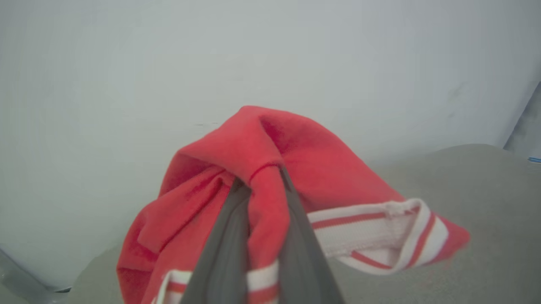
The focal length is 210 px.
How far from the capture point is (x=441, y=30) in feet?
1.655

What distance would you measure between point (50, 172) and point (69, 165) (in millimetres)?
51

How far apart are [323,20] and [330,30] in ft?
0.092

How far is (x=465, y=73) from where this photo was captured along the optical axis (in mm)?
576

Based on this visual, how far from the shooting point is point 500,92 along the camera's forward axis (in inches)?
25.02

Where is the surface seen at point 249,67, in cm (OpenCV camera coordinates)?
(-4.5, -17.1, 45.6)

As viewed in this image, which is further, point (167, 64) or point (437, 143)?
point (437, 143)

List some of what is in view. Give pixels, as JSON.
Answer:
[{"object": "garment", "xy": [296, 144]}]

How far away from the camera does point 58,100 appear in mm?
407

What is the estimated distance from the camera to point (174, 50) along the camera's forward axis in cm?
41.3

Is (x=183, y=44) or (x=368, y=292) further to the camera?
(x=183, y=44)

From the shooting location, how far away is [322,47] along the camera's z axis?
1.538ft

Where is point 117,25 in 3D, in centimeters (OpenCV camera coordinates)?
(-28.3, -22.4, 37.5)

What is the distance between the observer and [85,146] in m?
0.460

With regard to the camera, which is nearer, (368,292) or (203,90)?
(368,292)

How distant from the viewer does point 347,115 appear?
1.841 ft

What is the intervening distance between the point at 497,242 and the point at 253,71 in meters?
0.559

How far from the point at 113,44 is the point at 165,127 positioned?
0.610 feet
